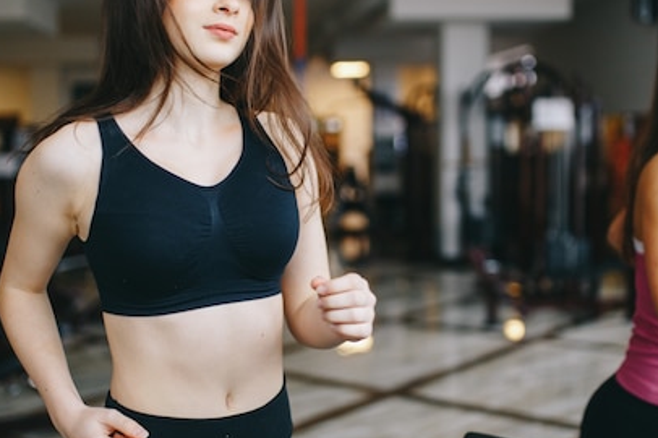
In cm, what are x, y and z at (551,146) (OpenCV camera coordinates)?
(207, -67, 797)

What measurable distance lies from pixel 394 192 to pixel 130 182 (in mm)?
13043

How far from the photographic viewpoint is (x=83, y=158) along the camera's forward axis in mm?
1124

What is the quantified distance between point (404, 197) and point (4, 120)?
861cm

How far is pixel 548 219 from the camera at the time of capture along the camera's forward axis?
827 centimetres

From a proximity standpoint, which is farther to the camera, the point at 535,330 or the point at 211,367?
the point at 535,330

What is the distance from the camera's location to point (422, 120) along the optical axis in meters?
10.5

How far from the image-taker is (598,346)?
5.62 metres

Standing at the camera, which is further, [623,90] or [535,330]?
[623,90]

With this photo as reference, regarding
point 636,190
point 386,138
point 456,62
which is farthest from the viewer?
point 386,138

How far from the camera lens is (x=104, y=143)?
114 centimetres

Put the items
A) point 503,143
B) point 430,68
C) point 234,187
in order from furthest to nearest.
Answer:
point 430,68
point 503,143
point 234,187

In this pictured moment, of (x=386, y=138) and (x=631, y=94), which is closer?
(x=631, y=94)

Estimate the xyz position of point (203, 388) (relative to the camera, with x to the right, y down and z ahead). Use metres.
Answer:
(-0.17, 0.23, 1.19)

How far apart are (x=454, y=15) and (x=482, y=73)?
76 cm

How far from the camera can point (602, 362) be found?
204 inches

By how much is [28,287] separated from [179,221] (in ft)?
0.83

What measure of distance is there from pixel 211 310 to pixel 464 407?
331 centimetres

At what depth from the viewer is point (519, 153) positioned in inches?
316

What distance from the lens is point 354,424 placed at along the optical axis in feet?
13.4

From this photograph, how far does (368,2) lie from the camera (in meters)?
10.2

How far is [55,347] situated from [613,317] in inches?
237

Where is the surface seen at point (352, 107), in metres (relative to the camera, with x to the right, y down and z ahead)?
(0.44, -2.06, 15.95)
